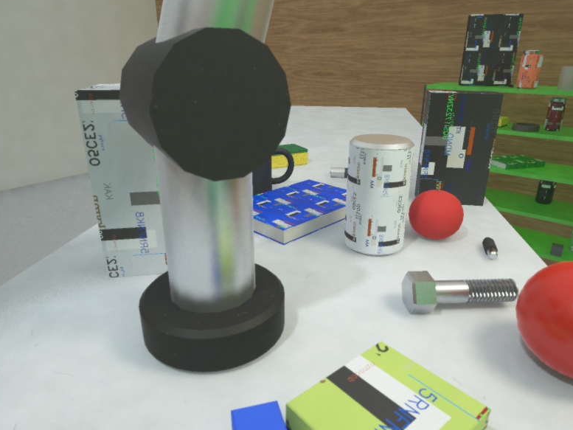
**quick check: the book at (297,210) or the plug at (490,248) closer to cam?**
plug

**The box at (122,185) is less than 60 centimeters from camera, true? Answer yes or no.**
yes

**Need the farther of the spot at (549,388) and the bolt at (456,291) from the camera.**
bolt at (456,291)

**Estimate how far from the lens the spot at (89,333) is. Report lengths in centimetres. Round it. Digits only.**
32

**Is the spot at (107,406) nearer to the camera than the spot at (487,71), or the other way round?**
spot at (107,406)

**What's the distance from my viewpoint to the spot at (380,363), in centimetres? Round it. Digits only.**
25

